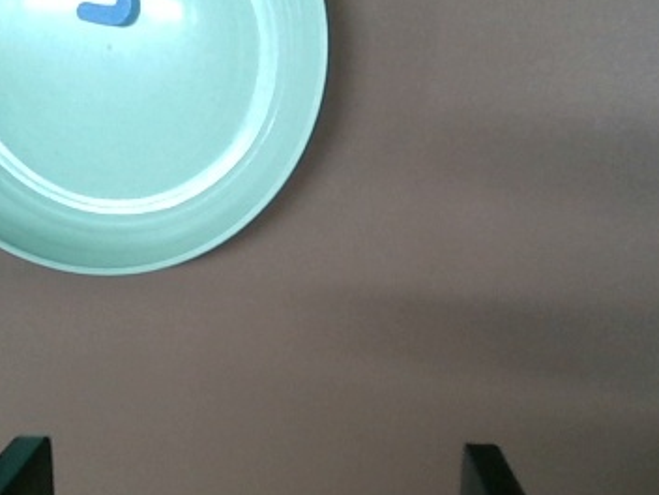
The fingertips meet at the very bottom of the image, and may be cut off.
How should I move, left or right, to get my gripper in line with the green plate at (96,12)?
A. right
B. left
B
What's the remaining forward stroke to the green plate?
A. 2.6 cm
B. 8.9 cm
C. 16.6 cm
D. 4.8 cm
C
